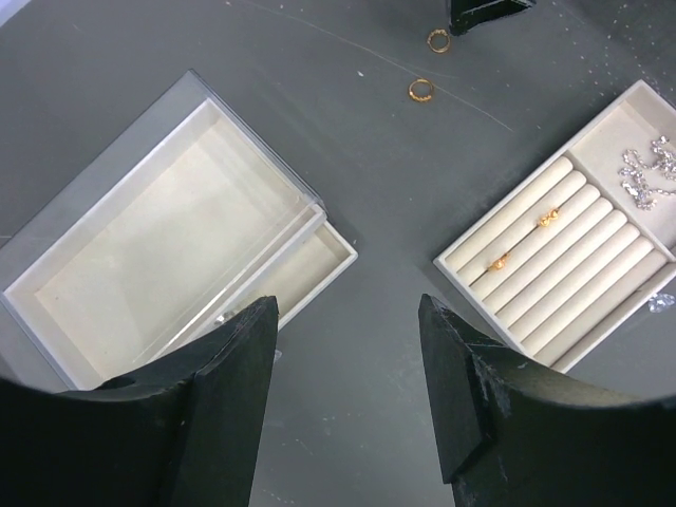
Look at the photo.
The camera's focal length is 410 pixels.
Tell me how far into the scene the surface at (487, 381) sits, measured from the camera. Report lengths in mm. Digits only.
77
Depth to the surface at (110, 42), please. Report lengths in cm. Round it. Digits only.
41
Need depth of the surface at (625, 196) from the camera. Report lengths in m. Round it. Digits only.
0.35
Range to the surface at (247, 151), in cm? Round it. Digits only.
34
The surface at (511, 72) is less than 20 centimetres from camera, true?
no
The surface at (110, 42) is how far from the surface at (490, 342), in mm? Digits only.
478
